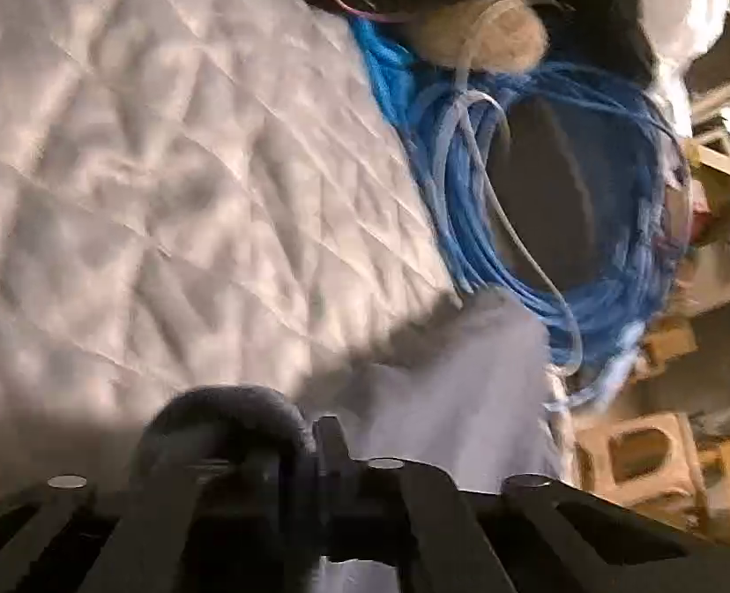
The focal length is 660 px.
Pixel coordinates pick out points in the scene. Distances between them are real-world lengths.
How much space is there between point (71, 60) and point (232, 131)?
0.076m

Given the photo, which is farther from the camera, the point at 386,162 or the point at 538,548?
the point at 386,162

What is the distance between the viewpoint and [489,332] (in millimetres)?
315

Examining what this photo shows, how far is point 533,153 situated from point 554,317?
0.149 meters

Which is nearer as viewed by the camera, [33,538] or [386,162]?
[33,538]

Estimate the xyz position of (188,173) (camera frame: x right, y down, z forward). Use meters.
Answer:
(-0.061, -0.043, 0.219)

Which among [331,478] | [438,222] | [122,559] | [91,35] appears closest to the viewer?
[122,559]

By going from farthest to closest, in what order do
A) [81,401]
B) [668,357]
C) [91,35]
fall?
[668,357] > [91,35] > [81,401]

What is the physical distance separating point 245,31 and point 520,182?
0.355 m

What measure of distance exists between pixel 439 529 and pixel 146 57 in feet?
0.628

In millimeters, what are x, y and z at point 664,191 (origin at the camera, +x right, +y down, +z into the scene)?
(295, -100, 592)

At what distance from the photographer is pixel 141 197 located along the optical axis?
198 mm

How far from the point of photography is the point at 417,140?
0.464 m

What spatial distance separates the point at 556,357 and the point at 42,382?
0.443 metres

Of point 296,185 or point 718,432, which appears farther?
point 718,432

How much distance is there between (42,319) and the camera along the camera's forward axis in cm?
15.3

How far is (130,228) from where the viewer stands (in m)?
0.190

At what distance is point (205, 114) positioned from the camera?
234 millimetres

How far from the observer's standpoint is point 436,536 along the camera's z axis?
0.262 ft

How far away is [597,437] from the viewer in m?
2.302

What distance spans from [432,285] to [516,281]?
15.0cm

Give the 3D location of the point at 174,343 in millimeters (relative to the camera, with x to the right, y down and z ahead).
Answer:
(-57, 14, 190)

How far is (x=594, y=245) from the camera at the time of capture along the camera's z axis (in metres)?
0.577
